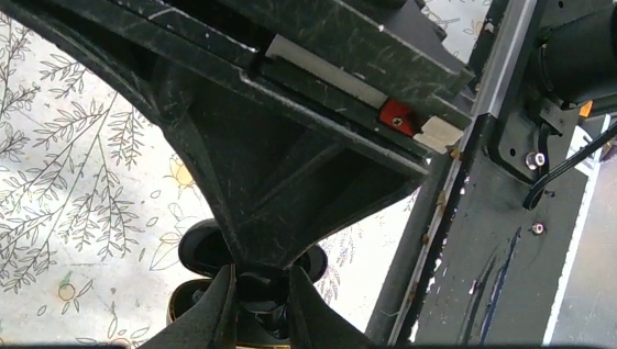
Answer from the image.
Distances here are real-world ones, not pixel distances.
Distance from the point at <87, 257> to the point at <299, 259>? Tell me briefly.
About 13.8 centimeters.

ok so the point at <58, 277> and the point at <515, 164>, which one is further away from the camera in this shot
Tell me briefly.
The point at <515, 164> is the farther one.

Tell me the depth offset from the point at <190, 94> to the point at <299, 259>. Tell me briefly.
About 5.5 centimeters.

From where this photo was taken, how far away is the point at <87, 257>? Tell me briefly.
The depth is 24.0 centimeters.

what is distance of the point at <194, 19> to the camera
Tell me briefly.
Roughly 8.8 centimeters from the viewpoint.

From where this photo was taken, how far away is the point at <9, 30>? Tell me briefly.
I'd estimate 23.7 centimeters.

